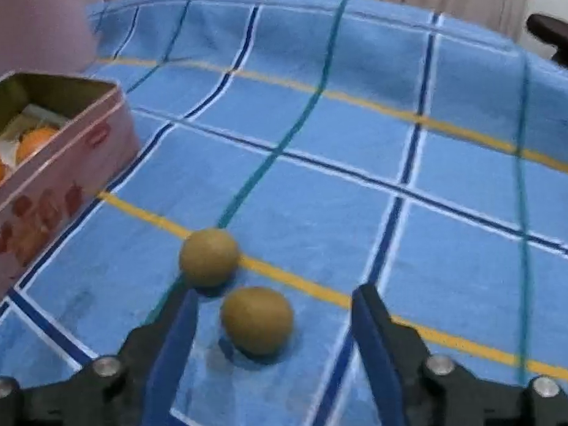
Which way, closer to the camera or farther from it, must the brownish fruit at <257, 315> be carried to arrive at the blue checked cloth at <421, 158>?
farther

Which direction on screen, down or up, brings the blue checked cloth at <421, 158> to the brownish fruit at <257, 315>?
down

If the robot picked up the blue checked cloth at <421, 158>, which horizontal direction would it need to carry it to reach the brownish fruit at <257, 315>?
left

Is the brownish fruit at <257, 315> too wide to go between the gripper's fingers at their full opening of 0.5 inches? Return a boolean.
True

